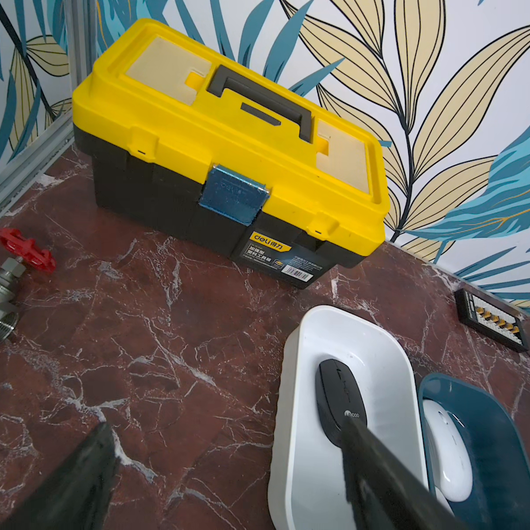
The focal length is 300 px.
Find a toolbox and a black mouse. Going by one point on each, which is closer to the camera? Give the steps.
Toolbox: at (224, 160), depth ~ 30.1 cm
Black mouse: at (339, 400), depth ~ 36.8 cm
Compare the depths: 30.1 < 36.8
Closer: toolbox
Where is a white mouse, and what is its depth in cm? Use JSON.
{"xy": [451, 460], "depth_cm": 38.0}
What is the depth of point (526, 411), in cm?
51.1
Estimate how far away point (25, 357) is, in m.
0.302
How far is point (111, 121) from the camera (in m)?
0.283
